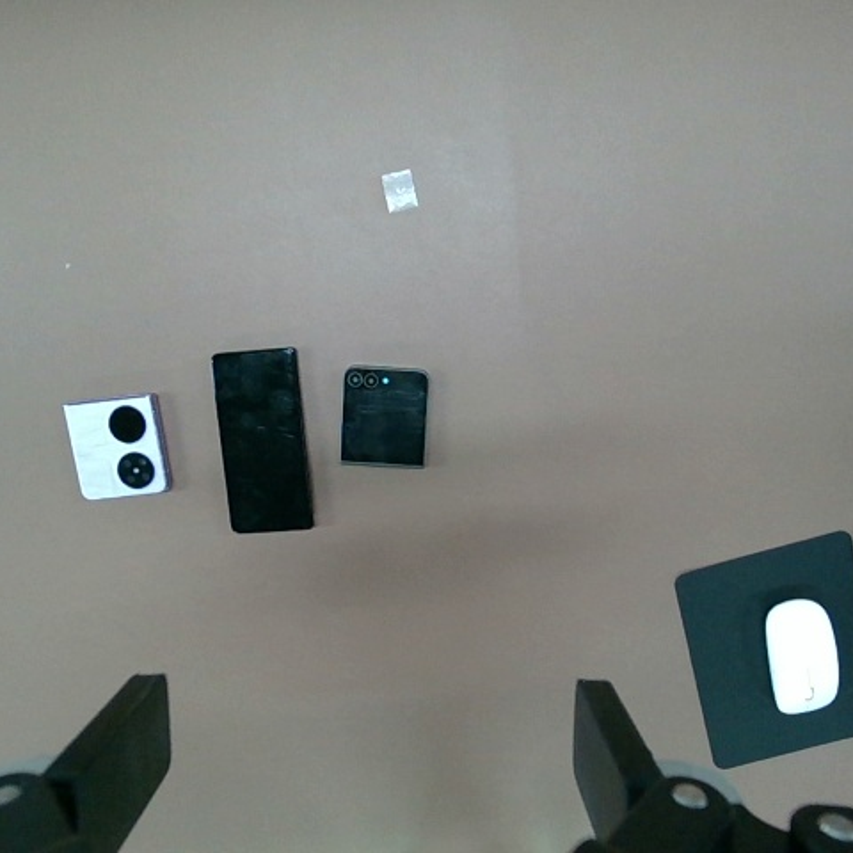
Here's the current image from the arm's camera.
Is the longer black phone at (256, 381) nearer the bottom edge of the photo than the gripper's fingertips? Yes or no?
No.
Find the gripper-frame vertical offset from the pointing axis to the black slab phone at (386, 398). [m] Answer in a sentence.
In the gripper frame, the vertical correction needed to align with the black slab phone at (386, 398) is 0.055 m up.
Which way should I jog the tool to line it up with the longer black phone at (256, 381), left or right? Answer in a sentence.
Aligning the TCP with the longer black phone at (256, 381) requires a shift to the left.
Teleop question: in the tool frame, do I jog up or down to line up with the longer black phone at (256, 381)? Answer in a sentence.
In the tool frame, the vertical direction toward the longer black phone at (256, 381) is up.
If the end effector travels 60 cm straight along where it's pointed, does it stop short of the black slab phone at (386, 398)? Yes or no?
no
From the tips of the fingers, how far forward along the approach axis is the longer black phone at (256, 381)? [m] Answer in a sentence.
Along the gripper's pointing direction, the longer black phone at (256, 381) lies ahead of the fingertips by 0.418 m.
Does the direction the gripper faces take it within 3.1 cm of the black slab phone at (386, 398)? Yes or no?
no
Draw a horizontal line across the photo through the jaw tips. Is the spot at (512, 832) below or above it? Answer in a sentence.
The spot at (512, 832) appears below the jaw tips in the photo.
